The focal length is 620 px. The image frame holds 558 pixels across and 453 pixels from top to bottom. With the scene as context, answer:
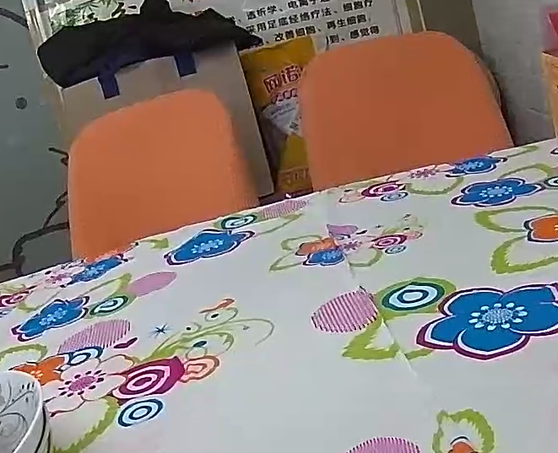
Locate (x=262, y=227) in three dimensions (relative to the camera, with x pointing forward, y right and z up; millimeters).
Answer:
(632, -17, -1)

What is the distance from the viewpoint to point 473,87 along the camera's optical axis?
109.9 cm

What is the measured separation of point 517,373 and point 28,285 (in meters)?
0.571

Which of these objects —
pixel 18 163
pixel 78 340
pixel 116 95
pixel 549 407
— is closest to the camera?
pixel 549 407

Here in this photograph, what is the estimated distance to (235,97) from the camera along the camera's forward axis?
1.377m

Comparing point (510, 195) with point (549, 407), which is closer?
point (549, 407)

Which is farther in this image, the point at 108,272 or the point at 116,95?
the point at 116,95

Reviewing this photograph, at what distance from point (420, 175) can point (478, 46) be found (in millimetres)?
995

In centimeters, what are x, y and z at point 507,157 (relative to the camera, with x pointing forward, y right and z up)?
(65.5, 24.6, 8.2)

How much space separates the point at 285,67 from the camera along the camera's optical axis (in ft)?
4.823

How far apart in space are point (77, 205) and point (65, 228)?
610 mm

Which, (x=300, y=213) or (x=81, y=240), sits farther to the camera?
(x=81, y=240)

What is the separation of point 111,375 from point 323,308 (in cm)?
14.6

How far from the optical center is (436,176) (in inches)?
25.66

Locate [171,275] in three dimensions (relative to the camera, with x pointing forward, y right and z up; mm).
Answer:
(563, -96, -43)

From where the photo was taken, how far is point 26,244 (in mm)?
1713

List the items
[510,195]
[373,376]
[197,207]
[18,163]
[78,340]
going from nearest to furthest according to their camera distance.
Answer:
[373,376]
[78,340]
[510,195]
[197,207]
[18,163]

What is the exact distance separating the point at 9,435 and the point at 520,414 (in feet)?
0.811

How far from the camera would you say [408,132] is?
1102mm

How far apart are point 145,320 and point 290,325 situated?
0.443ft

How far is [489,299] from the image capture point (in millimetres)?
356

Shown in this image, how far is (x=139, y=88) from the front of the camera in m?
1.366

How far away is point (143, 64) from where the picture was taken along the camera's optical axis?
1358mm
